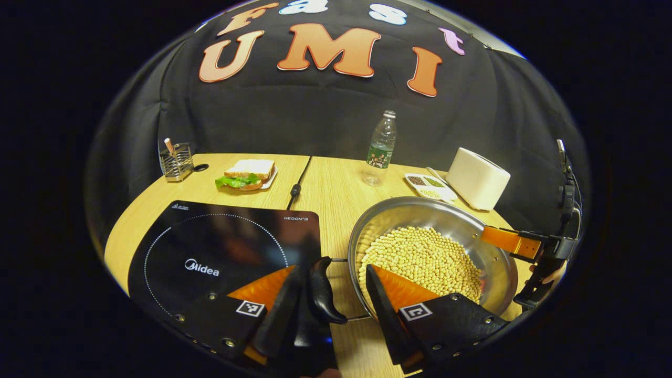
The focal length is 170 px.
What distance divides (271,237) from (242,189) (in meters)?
0.204

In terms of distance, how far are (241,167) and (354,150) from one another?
1.584 ft

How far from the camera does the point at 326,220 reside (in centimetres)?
31.4

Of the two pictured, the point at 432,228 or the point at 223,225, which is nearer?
the point at 223,225

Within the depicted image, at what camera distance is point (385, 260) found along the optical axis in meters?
0.219

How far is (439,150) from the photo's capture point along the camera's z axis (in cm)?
71.2

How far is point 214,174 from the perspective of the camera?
1.333ft

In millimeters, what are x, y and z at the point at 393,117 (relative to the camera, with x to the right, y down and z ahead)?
(150, -214, 374)

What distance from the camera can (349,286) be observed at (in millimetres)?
188

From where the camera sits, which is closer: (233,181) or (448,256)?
(448,256)

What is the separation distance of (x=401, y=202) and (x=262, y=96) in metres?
0.653

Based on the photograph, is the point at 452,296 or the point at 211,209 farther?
the point at 211,209

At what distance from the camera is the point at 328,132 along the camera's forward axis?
0.653 metres

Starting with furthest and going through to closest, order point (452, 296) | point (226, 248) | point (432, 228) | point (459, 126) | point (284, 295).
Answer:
point (459, 126)
point (432, 228)
point (226, 248)
point (284, 295)
point (452, 296)

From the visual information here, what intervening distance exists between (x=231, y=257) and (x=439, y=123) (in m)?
0.894

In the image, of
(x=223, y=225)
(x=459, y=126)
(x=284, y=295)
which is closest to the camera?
(x=284, y=295)

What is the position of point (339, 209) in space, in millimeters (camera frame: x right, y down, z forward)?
(9, 45, 348)

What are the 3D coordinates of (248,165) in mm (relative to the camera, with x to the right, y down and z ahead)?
(-223, -74, 389)

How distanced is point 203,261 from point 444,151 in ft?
3.232

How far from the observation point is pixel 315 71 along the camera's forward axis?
0.483 m

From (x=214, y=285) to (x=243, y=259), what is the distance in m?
0.054

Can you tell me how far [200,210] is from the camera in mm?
214

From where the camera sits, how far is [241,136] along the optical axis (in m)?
0.616
